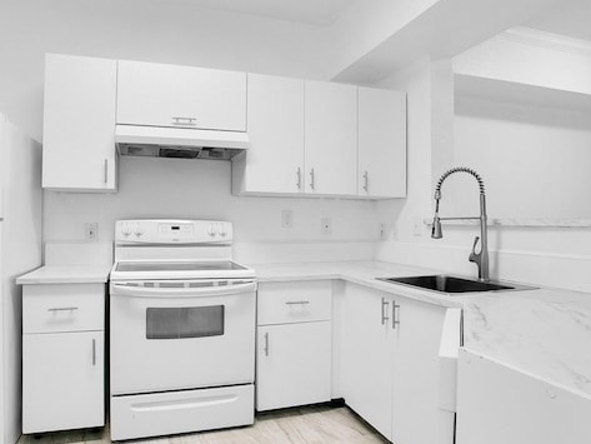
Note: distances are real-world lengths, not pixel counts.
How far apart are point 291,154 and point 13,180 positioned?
1.47 metres

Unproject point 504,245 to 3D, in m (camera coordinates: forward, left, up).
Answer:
(2.18, -1.00, -0.12)

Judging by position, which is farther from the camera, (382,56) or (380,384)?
(382,56)

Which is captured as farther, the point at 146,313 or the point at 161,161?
the point at 161,161

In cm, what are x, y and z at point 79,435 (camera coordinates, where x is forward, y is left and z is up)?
(217, 108, -106)

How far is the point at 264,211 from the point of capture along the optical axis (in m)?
3.01

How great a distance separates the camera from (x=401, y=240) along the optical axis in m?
2.96

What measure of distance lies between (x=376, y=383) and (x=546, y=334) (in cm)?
129

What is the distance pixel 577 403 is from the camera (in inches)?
23.9

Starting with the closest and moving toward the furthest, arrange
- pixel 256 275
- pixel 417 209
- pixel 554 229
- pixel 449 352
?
pixel 449 352
pixel 554 229
pixel 256 275
pixel 417 209

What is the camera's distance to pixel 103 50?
2.73 metres

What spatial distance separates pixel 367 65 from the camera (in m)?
2.90

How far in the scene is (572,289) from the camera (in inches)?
72.7

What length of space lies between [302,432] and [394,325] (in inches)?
29.4

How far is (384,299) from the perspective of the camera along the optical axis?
2112 mm

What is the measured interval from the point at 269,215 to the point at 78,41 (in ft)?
5.20

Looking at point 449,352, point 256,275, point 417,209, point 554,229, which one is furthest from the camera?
point 417,209

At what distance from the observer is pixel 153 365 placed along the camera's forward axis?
7.03 feet

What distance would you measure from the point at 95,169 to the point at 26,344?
93 cm

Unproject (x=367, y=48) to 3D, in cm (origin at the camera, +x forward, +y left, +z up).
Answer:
(268, -43, 103)

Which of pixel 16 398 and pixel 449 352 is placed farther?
pixel 16 398

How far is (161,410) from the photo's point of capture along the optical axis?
2.14m

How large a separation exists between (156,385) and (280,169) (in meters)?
1.36
